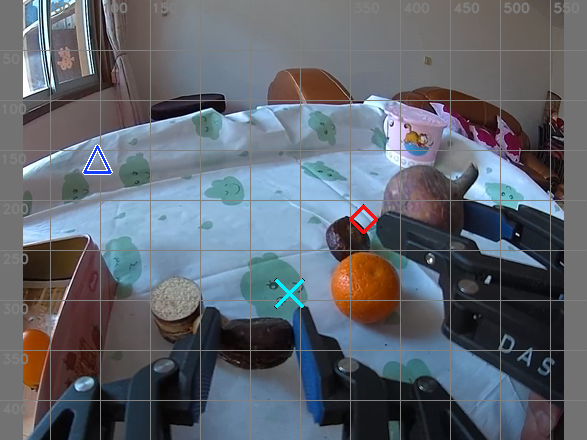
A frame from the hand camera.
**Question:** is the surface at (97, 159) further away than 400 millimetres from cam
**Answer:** no

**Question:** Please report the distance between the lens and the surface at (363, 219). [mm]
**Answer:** 258

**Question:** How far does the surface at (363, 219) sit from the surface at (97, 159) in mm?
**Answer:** 342

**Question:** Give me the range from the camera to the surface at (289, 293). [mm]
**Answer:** 183

